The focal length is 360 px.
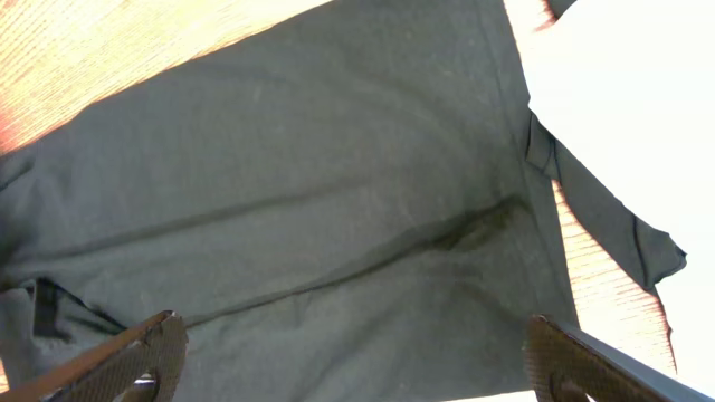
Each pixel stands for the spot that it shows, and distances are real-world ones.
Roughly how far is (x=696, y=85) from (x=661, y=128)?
0.094 ft

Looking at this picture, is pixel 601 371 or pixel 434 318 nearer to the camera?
pixel 601 371

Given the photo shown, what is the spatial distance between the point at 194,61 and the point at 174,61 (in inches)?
0.88

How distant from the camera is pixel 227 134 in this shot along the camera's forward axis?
1.083 feet

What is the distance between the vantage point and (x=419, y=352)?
306 mm

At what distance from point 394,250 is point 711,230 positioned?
209mm

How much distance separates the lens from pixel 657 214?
0.785ft

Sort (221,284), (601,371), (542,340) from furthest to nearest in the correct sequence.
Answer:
(221,284)
(542,340)
(601,371)

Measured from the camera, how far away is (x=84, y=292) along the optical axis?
397 mm

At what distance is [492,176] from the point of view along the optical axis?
27.7cm

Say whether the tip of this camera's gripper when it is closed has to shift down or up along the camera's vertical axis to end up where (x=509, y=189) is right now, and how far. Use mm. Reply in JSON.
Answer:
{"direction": "up", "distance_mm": 43}

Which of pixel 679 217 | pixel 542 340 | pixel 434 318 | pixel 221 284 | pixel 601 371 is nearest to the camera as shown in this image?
pixel 601 371

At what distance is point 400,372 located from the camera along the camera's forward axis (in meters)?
0.31

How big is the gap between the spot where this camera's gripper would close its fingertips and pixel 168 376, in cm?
4.6

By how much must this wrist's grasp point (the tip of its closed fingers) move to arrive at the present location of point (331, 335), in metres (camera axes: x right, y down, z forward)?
(-0.020, 0.088, 0.231)

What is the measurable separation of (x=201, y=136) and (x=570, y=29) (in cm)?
30.9

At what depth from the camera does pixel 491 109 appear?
10.70 inches

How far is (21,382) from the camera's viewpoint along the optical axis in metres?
0.44

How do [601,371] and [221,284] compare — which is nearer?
[601,371]

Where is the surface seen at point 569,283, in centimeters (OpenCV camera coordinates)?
(16.1, 6.3, 27.0)

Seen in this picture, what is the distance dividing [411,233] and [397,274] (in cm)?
3.7

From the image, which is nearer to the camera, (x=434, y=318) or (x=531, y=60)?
(x=531, y=60)

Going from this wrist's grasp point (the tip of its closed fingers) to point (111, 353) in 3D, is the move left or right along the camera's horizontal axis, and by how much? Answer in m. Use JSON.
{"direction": "left", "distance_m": 0.046}

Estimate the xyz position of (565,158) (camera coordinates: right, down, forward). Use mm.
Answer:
(147, -29, 250)

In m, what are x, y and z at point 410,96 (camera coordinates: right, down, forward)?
(0.044, -0.081, 0.286)

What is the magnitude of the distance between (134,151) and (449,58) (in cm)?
30.9

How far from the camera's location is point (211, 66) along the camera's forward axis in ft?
1.07
